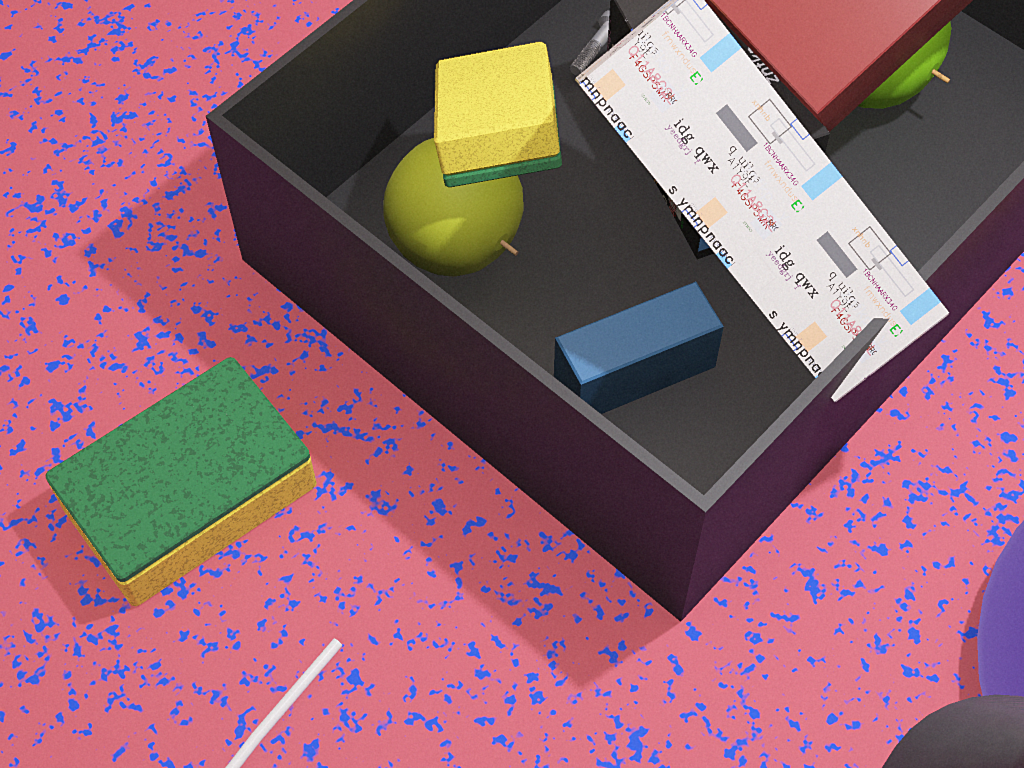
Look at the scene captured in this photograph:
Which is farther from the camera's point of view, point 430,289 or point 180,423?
point 180,423

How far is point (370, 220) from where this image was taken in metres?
0.892

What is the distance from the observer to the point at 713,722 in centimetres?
75.9

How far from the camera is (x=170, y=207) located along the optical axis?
0.901m

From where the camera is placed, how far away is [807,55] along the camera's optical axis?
79.3cm

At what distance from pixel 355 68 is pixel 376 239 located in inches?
5.42

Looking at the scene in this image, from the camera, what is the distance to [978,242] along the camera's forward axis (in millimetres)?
772

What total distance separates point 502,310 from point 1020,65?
33.3cm

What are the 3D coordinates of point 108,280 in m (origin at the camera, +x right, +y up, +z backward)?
(-0.211, 0.054, -0.878)

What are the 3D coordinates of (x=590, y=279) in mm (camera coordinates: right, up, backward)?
(41, 54, -874)

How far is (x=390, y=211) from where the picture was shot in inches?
32.88

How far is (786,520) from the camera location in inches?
31.83

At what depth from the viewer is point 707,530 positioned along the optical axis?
703 mm

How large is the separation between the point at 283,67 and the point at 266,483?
197 mm

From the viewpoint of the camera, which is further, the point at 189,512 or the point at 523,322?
the point at 523,322

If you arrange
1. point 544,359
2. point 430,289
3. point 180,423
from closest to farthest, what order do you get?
point 430,289 < point 180,423 < point 544,359

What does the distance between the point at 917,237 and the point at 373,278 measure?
303 millimetres
